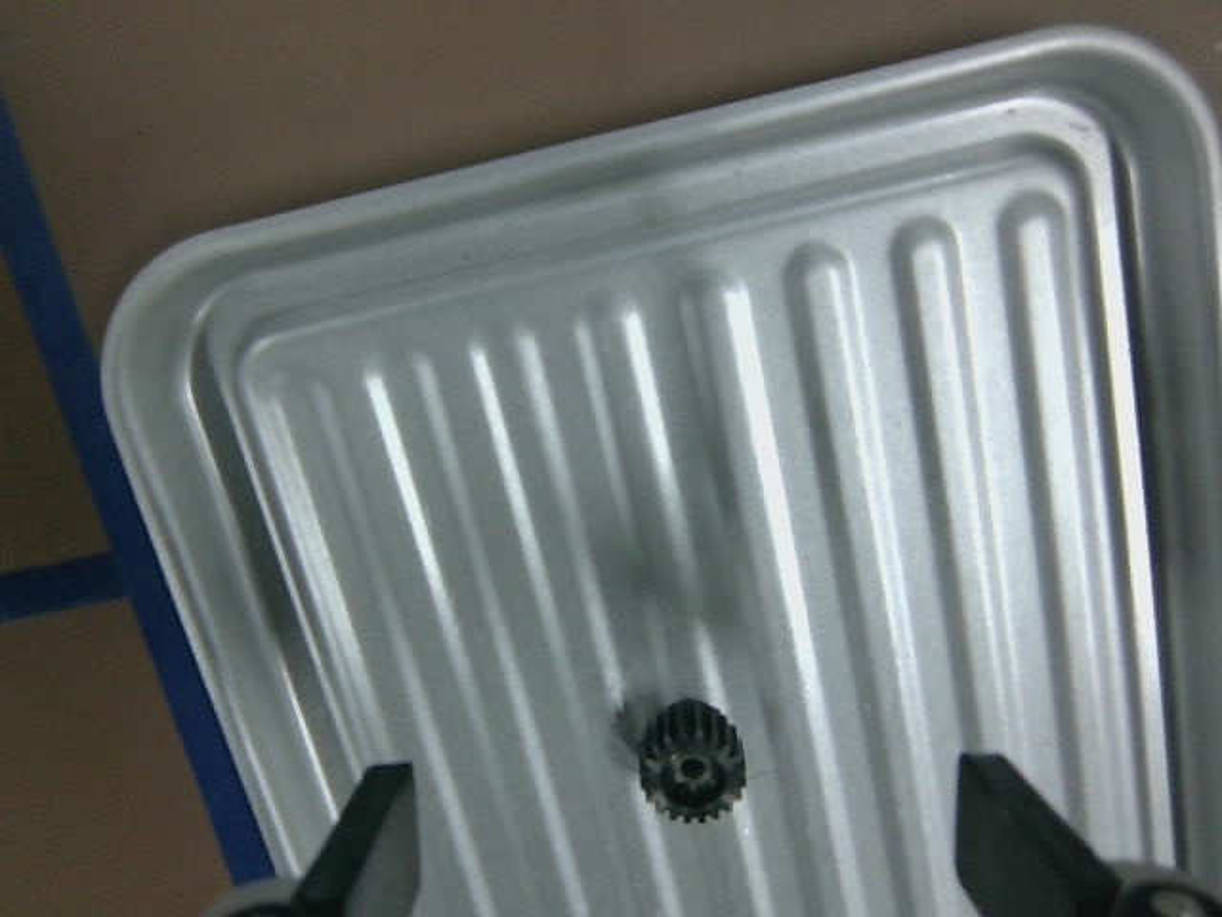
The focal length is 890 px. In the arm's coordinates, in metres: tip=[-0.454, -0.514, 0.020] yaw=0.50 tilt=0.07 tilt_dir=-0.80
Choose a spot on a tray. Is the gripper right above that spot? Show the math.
Tray: at (795, 409)
Going straight down, the gripper lands at: (671, 727)
Error right in the image ≈ 0.025 m
Error up in the image ≈ 0.064 m
Image right, in the arm's axes = (cos(yaw), sin(yaw)) = (cos(0.50), sin(0.50)) = (0.878, 0.479)
Image up, in the arm's axes = (-sin(yaw), cos(yaw)) = (-0.479, 0.878)
Move = error right * image right + error up * image up = 0.025 * (0.878, 0.479) + 0.064 * (-0.479, 0.878) = (-0.009, 0.068) m
Target = tip + move = (-0.454, -0.514) + (-0.009, 0.068) = (-0.463, -0.446) m
Distance to move = sqrt((-0.009)^2 + 0.068^2) = 0.069 m
Lined up (within 0.02 m)? 0.069 >= 0.02, so no
